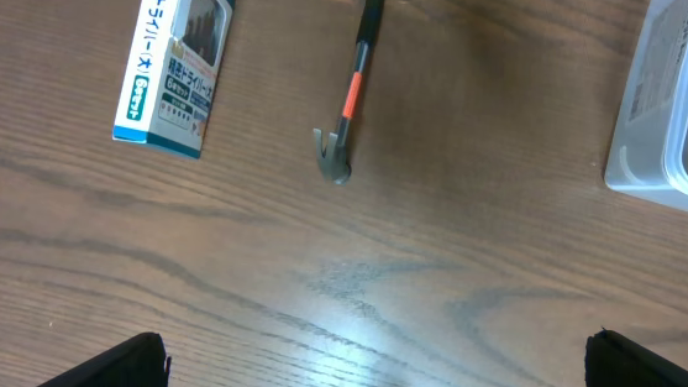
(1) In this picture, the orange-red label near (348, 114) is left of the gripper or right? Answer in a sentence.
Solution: The orange-red label near (348, 114) lies to the gripper's left.
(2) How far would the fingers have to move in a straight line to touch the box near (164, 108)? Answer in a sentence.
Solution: The gap between the jaw tips and the box near (164, 108) is about 233 mm.
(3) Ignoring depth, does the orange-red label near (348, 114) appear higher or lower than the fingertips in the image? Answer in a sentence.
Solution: In the image, the orange-red label near (348, 114) appears higher than the fingertips.
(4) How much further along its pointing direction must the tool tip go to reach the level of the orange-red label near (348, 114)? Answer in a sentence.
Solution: The gripper's remaining advance to be level with the orange-red label near (348, 114) is 209 mm.
